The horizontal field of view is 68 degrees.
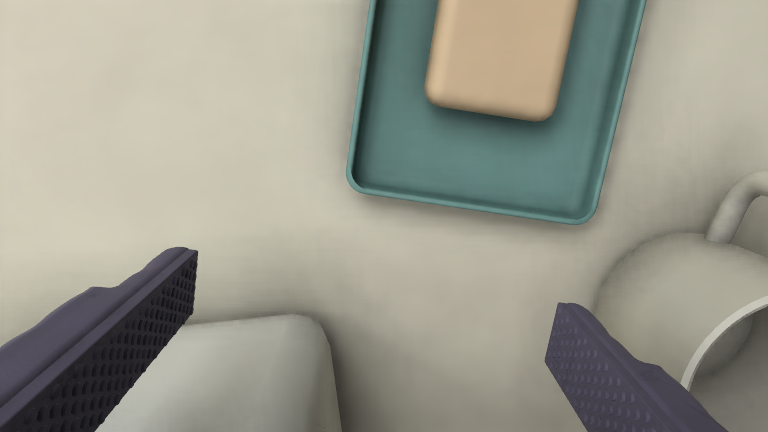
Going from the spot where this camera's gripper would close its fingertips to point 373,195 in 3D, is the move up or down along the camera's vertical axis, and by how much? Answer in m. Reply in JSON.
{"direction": "up", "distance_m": 0.043}

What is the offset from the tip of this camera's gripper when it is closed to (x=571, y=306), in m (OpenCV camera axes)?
(0.069, -0.001, -0.004)

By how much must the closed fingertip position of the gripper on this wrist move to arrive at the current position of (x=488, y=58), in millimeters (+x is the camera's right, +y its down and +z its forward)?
(48, -101, 40)

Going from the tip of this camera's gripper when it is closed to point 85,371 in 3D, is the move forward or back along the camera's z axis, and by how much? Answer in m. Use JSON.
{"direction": "back", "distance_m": 0.083}

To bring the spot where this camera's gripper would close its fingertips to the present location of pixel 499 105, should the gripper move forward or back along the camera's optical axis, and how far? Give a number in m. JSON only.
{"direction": "forward", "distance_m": 0.045}

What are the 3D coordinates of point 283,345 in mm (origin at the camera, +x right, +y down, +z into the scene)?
(-44, 56, 248)

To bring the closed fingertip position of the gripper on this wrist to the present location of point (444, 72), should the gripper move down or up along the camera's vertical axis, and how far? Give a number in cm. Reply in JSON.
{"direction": "up", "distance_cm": 9.5}

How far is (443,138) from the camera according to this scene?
27.6cm

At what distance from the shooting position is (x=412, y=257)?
0.958ft

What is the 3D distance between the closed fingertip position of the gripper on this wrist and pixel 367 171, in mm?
91

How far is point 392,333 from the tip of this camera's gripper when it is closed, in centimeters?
10.0

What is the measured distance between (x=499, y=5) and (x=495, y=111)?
44mm

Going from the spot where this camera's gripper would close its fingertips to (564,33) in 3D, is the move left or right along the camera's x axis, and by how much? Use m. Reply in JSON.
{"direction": "right", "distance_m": 0.080}

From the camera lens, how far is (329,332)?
300mm

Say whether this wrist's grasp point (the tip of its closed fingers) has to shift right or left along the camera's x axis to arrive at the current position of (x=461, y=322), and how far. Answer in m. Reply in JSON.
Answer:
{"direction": "right", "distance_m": 0.044}

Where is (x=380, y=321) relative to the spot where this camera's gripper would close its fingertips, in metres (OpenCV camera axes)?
(0.001, 0.023, 0.094)

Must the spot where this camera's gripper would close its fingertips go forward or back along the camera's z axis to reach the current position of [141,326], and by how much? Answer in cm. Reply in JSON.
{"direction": "back", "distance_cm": 5.3}

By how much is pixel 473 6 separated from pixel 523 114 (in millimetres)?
51

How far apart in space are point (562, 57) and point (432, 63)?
0.185ft

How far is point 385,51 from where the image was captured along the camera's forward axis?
0.267 metres
